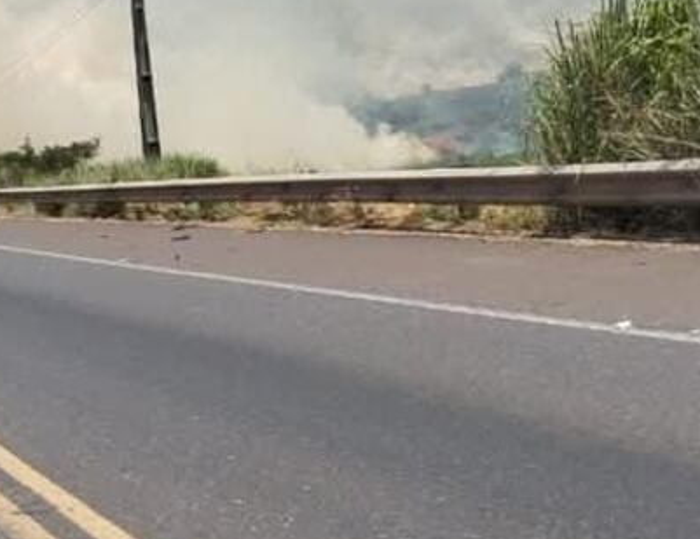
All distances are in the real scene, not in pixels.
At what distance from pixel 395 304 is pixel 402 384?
11.3 feet

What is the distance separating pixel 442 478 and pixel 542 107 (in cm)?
1039

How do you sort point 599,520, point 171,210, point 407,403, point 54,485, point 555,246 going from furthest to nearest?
point 171,210, point 555,246, point 407,403, point 54,485, point 599,520

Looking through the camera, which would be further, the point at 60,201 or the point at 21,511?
the point at 60,201

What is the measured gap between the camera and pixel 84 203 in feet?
109

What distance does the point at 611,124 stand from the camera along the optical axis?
15785 millimetres

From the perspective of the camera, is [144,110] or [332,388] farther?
[144,110]

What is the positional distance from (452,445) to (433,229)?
11.3m

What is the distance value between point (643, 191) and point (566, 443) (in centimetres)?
744

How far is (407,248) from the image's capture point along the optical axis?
16.6 m

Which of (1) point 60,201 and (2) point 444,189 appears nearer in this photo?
(2) point 444,189

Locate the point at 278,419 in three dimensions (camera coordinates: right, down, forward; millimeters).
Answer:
(-357, 750, 7936)

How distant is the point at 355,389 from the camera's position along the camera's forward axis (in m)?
8.61

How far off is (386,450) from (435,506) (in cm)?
106

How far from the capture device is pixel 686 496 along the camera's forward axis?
5932mm

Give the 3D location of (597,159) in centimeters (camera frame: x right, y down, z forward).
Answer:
(241, -107, 1581)

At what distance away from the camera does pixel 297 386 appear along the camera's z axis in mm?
8860

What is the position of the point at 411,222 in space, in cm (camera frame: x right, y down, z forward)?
(73, -56, 1923)

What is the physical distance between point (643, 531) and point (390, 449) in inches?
69.1

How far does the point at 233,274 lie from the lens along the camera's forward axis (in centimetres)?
1576

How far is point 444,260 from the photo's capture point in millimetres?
14887

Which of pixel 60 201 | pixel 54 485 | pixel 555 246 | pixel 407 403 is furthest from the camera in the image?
pixel 60 201

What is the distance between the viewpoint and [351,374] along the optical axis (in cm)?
915
